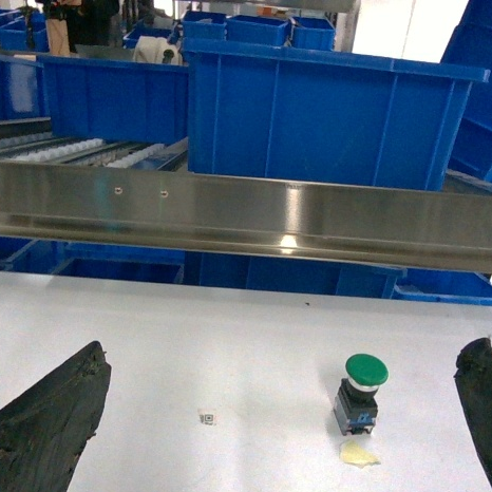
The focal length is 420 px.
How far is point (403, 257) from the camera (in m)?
0.537
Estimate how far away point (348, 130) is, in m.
0.496
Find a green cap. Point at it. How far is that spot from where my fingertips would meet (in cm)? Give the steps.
Where the fingertips would meet: at (282, 357), depth ~ 10.1 cm
Green cap: at (365, 369), depth ~ 38.2 cm
Ahead = object depth - fingertip depth = 38.2 - 10.1 = 28.1 cm
Right of the fingertips ~ 10.0 cm
Down from the fingertips ~ 7.4 cm
Straight-line distance = sqrt(ahead**2 + right**2 + down**2) = sqrt(28.1**2 + 10.0**2 + 7.4**2) = 30.7 cm
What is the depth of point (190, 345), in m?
0.504
